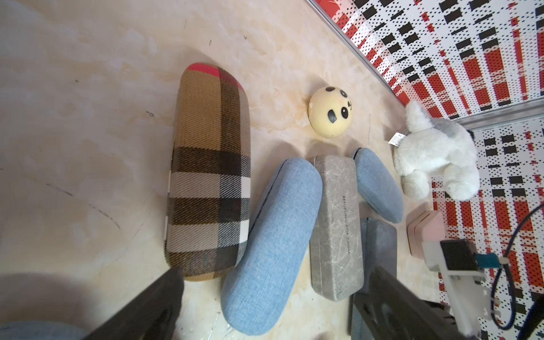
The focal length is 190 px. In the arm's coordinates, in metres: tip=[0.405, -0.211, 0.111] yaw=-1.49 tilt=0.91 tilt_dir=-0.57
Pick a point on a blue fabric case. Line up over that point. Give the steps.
Blue fabric case: pixel (273, 235)
Spot straight below the gripper: (226, 255)
Offset right in the image ~ 0.044 m
Offset up in the image ~ 0.010 m
Image right, in the arm's axes = (cos(yaw), sin(yaw)) = (cos(-1.49), sin(-1.49)) = (0.081, -0.997)
Image up, in the arm's axes = (-sin(yaw), cos(yaw)) = (0.997, 0.081)
Move = offset right * image right + offset up * image up = 0.044 * (0.081, -0.997) + 0.010 * (0.997, 0.081) = (0.014, -0.043) m
Goal = tip + move = (0.405, -0.211) + (0.014, -0.043) = (0.419, -0.254) m
Length of the move = sqrt(0.014**2 + (-0.043)**2) = 0.045 m
Lined up to begin with (within 0.02 m)? 0.045 >= 0.02, so no
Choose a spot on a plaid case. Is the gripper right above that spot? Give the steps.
Plaid case: pixel (208, 176)
Spot straight below the gripper: (226, 255)
Offset right in the image ~ -0.019 m
Offset up in the image ~ 0.053 m
Image right, in the arm's axes = (cos(yaw), sin(yaw)) = (cos(-1.49), sin(-1.49)) = (0.081, -0.997)
Image up, in the arm's axes = (-sin(yaw), cos(yaw)) = (0.997, 0.081)
Move = offset right * image right + offset up * image up = -0.019 * (0.081, -0.997) + 0.053 * (0.997, 0.081) = (0.051, 0.023) m
Goal = tip + move = (0.405, -0.211) + (0.051, 0.023) = (0.456, -0.188) m
Length of the move = sqrt(0.051**2 + 0.023**2) = 0.056 m
Lined up (within 0.02 m)? 0.056 >= 0.02, so no
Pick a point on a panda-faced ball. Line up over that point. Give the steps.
Panda-faced ball: pixel (329, 112)
Spot straight below the gripper: (226, 255)
Offset right in the image ~ 0.132 m
Offset up in the image ~ 0.148 m
Image right, in the arm's axes = (cos(yaw), sin(yaw)) = (cos(-1.49), sin(-1.49)) = (0.081, -0.997)
Image up, in the arm's axes = (-sin(yaw), cos(yaw)) = (0.997, 0.081)
Move = offset right * image right + offset up * image up = 0.132 * (0.081, -0.997) + 0.148 * (0.997, 0.081) = (0.158, -0.120) m
Goal = tip + move = (0.405, -0.211) + (0.158, -0.120) = (0.563, -0.331) m
Length of the move = sqrt(0.158**2 + (-0.120)**2) = 0.198 m
Lined up to begin with (within 0.02 m)? 0.198 >= 0.02, so no
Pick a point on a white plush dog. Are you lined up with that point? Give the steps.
White plush dog: pixel (435, 159)
Spot straight below the gripper: (226, 255)
Offset right in the image ~ 0.404 m
Offset up in the image ~ 0.122 m
Image right, in the arm's axes = (cos(yaw), sin(yaw)) = (cos(-1.49), sin(-1.49)) = (0.081, -0.997)
Image up, in the arm's axes = (-sin(yaw), cos(yaw)) = (0.997, 0.081)
Move = offset right * image right + offset up * image up = 0.404 * (0.081, -0.997) + 0.122 * (0.997, 0.081) = (0.154, -0.393) m
Goal = tip + move = (0.405, -0.211) + (0.154, -0.393) = (0.559, -0.604) m
Length of the move = sqrt(0.154**2 + (-0.393)**2) = 0.422 m
Lined up (within 0.02 m)? 0.422 >= 0.02, so no
